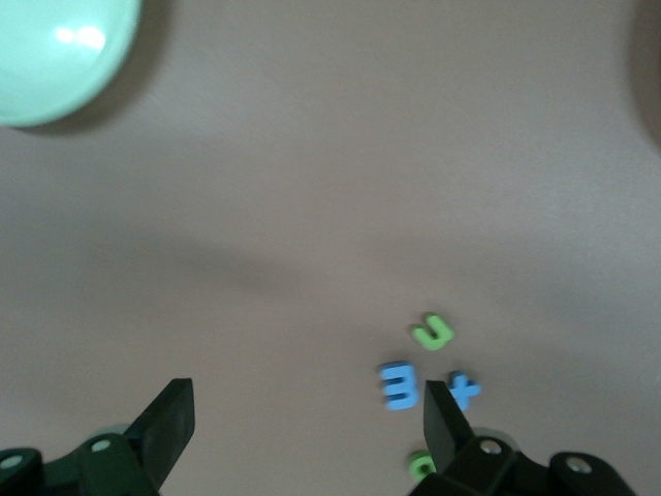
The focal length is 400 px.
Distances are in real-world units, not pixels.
Euclidean distance pixel (61, 286) to pixel (272, 402): 19.5 centimetres
more distant: pixel (129, 287) or pixel (279, 37): pixel (129, 287)
distance camera to pixel (225, 98): 28.4 centimetres
distance from camera to pixel (137, 303): 31.9 centimetres
camera range to pixel (272, 402): 33.0 centimetres
